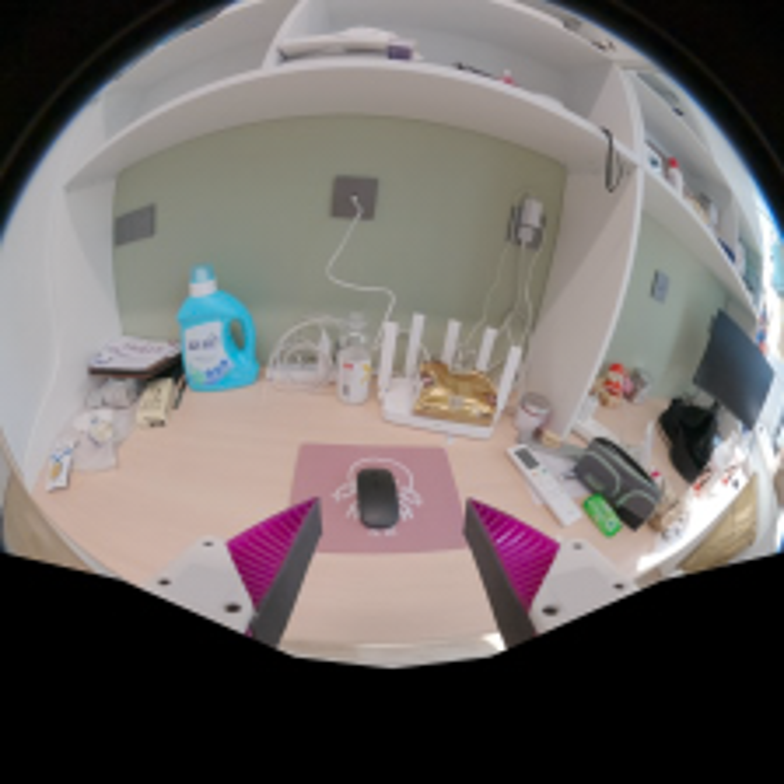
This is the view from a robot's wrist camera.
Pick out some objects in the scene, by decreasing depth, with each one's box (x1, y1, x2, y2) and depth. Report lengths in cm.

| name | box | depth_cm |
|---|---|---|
| clear plastic bottle | [336, 312, 371, 406] | 57.2 |
| blue detergent bottle | [178, 266, 259, 392] | 57.0 |
| gold foil package | [413, 360, 497, 427] | 56.0 |
| pink mouse pad | [290, 444, 466, 553] | 43.9 |
| white remote control | [508, 444, 581, 525] | 43.5 |
| gray zippered pouch | [574, 438, 662, 528] | 43.1 |
| black computer mouse | [357, 469, 399, 528] | 42.8 |
| green packet | [584, 494, 623, 536] | 41.9 |

